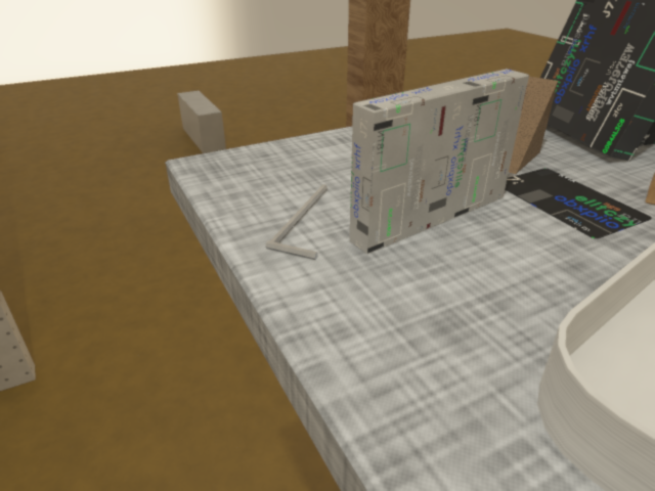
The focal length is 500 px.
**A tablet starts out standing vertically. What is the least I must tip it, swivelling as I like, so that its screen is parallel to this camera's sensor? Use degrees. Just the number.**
33

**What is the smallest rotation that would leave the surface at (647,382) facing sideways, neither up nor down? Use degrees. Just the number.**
90

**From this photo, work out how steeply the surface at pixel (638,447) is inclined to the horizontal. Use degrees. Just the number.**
90

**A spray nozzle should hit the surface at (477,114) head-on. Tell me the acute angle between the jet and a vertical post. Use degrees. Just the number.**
90

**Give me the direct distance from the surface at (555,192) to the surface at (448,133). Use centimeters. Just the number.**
11.5

